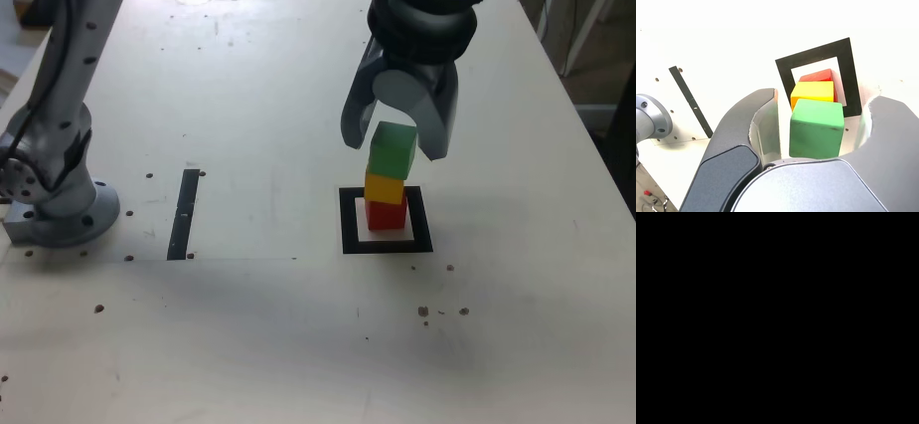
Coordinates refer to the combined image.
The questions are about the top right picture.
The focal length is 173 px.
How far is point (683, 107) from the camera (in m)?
0.330
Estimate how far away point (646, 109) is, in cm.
33.4
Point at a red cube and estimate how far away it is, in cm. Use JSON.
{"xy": [817, 76], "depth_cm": 21.2}
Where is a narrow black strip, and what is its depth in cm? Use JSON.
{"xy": [691, 101], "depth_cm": 31.8}
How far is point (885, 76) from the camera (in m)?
0.210
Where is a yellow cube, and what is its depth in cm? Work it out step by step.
Pixel: (812, 91)
Opposite edges: (790, 97), (833, 87)
Size in the image = sqrt((833 - 790)**2 + (97 - 87)**2) = 44 px
Real size ~ 4.4 cm
Depth = focal length * real size / size in the image = 173 * 4.4 / 44 = 17.3 cm
